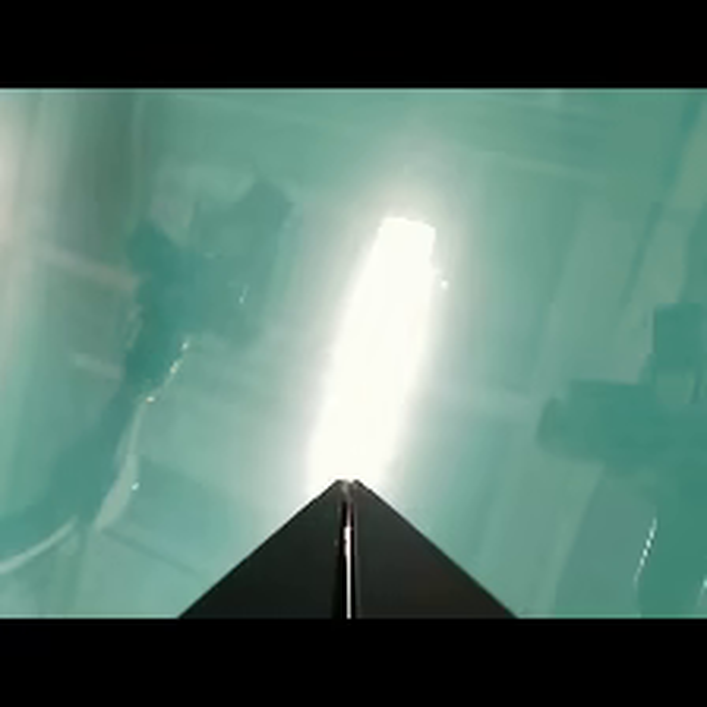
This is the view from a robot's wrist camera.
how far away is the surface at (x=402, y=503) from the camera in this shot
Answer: 363 mm
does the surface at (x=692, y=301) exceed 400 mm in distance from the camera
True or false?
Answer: False
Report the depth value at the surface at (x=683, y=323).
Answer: 306 mm
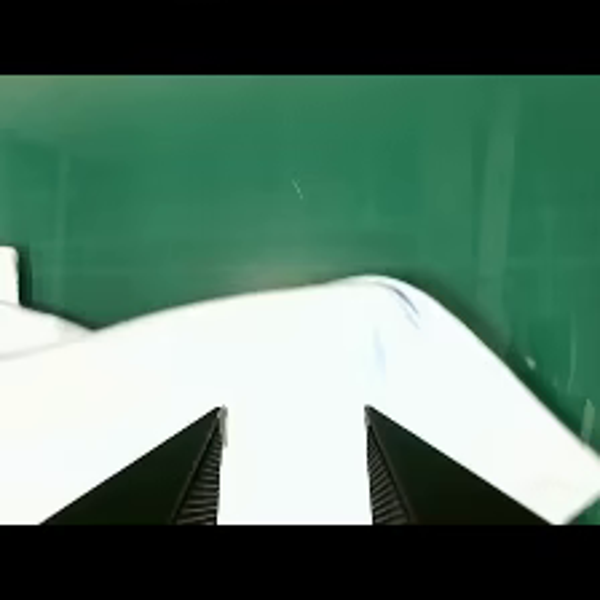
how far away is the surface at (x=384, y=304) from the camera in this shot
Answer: 294 mm
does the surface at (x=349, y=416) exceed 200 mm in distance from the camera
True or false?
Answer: True
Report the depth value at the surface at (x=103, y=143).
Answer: 368 mm
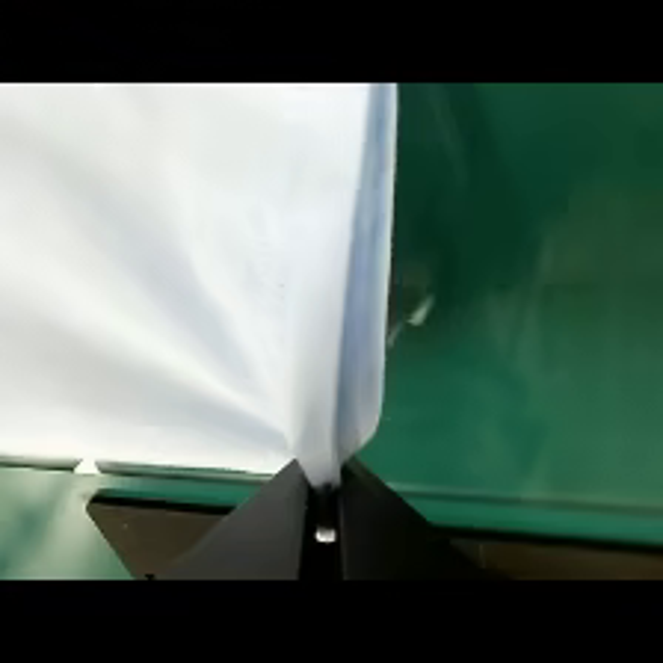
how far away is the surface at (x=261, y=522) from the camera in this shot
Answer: 123 mm
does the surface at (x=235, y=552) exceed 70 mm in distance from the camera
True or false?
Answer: True
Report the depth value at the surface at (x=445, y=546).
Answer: 116 mm
